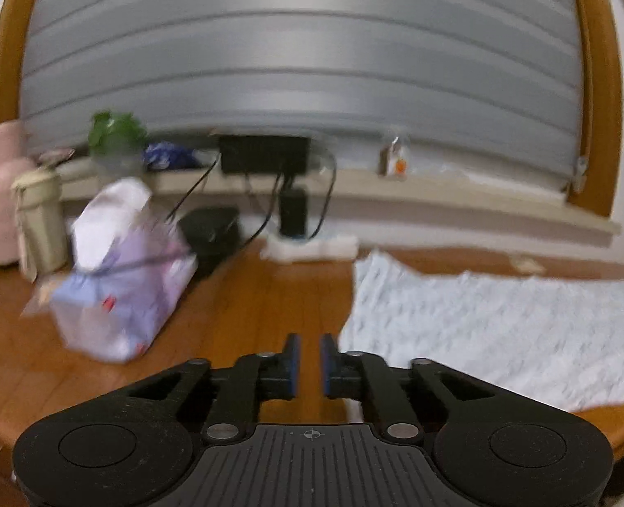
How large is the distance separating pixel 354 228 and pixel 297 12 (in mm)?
411

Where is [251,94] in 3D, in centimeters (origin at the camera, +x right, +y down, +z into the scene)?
(-10.5, -28.1, 48.2)

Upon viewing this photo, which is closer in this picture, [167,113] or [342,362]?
[342,362]

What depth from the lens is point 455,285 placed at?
1.229 feet

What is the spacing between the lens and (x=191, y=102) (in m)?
0.481

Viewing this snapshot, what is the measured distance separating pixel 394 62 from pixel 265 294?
45.7 cm

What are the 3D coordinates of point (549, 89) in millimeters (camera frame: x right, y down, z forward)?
(534, -380, 461)

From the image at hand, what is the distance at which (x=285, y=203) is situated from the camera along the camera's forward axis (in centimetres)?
40.7

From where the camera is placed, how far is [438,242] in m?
0.525

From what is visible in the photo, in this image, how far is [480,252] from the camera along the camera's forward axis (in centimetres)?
51.0

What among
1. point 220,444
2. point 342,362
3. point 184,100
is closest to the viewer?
point 220,444

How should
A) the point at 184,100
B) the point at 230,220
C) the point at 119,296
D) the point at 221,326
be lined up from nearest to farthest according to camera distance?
the point at 119,296 < the point at 221,326 < the point at 230,220 < the point at 184,100

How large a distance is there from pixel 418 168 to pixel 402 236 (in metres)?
0.128

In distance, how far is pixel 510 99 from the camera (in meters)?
0.482

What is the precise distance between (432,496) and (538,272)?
1.878 feet

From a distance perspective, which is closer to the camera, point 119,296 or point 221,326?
point 119,296

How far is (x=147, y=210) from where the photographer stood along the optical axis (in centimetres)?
26.8

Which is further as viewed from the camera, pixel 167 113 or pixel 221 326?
pixel 167 113

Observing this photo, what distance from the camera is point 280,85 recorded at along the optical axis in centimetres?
47.7

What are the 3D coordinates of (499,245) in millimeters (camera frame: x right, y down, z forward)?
(373, -19, 531)

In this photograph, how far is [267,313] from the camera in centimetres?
30.9

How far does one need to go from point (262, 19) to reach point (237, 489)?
23.87 inches

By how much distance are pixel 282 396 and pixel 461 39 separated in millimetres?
652
